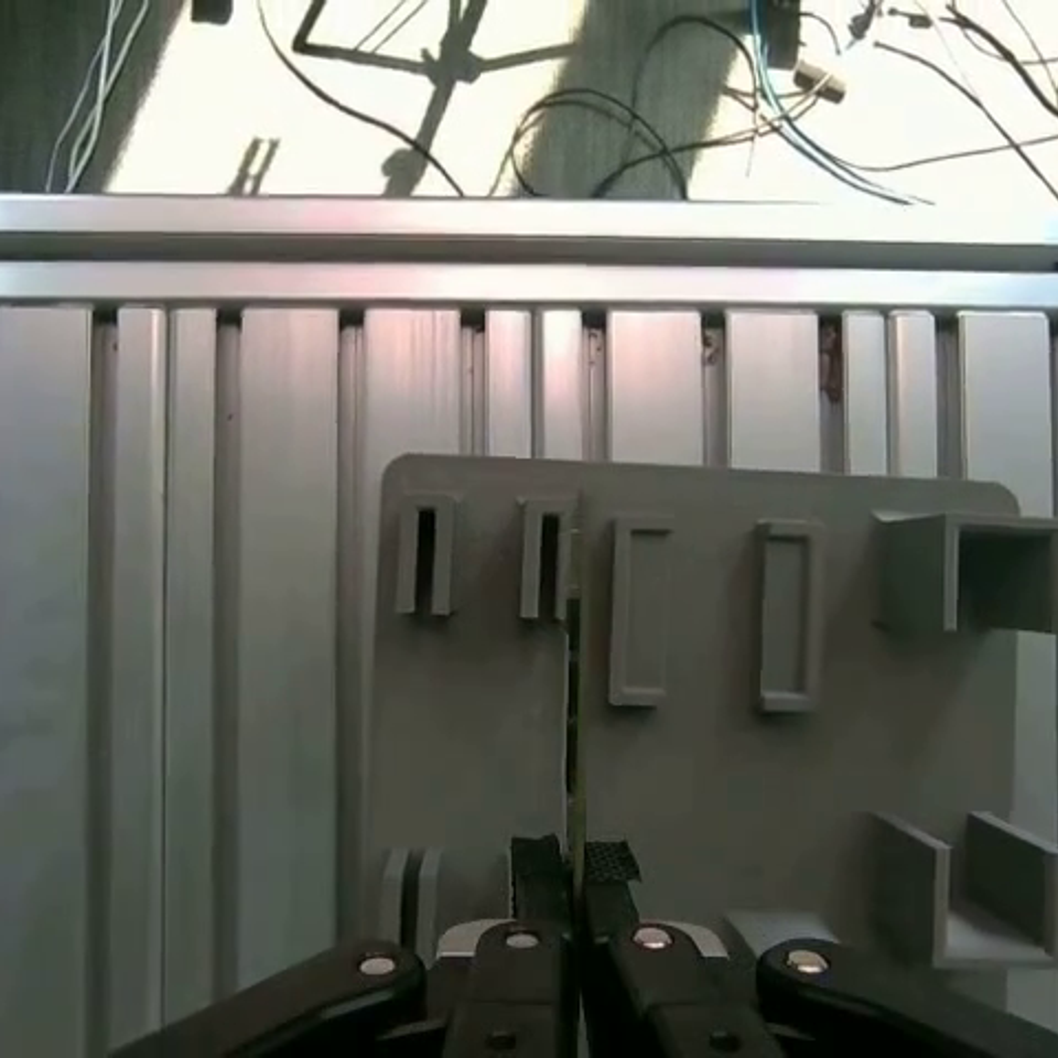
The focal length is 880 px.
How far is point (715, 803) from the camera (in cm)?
27.6
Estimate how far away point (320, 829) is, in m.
0.278
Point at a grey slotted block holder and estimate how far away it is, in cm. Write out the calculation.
Location: (796, 666)
Opposite edges: (374, 696), (1012, 727)
Apparent size = sqrt((1012 - 374)**2 + (727 - 696)**2) = 639 px
Actual size ~ 20.5 cm
Distance from the camera = focal length * actual size / apparent size = 880 * 20.5 / 639 = 28.2 cm
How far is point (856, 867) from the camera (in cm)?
27.7
